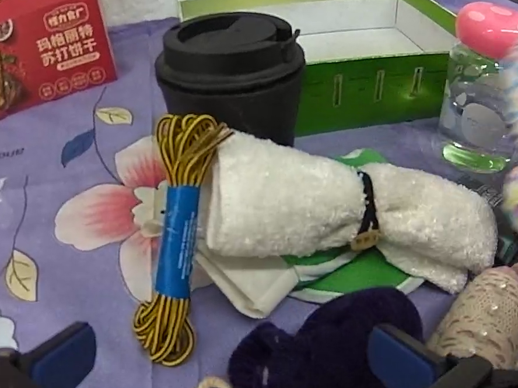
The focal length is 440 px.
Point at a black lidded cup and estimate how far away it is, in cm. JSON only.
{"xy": [233, 73], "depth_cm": 21.3}
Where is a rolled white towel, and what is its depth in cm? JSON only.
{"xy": [316, 207], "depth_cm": 20.4}
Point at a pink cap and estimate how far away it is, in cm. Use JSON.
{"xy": [491, 29], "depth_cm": 23.8}
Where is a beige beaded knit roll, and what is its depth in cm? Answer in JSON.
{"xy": [492, 311], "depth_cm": 16.9}
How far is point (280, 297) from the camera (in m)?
0.22
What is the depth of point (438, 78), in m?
0.34
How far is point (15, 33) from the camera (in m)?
0.39
